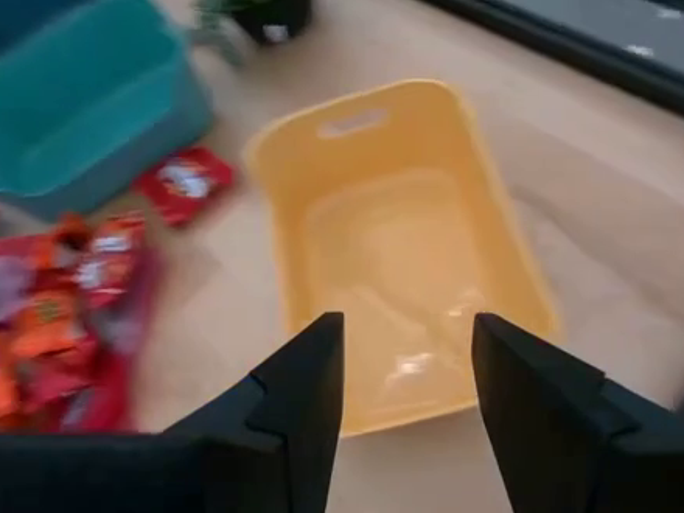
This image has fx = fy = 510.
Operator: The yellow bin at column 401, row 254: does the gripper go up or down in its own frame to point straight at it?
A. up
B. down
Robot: B.
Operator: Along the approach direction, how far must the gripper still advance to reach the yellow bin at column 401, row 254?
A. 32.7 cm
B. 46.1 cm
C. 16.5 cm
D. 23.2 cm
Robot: D.
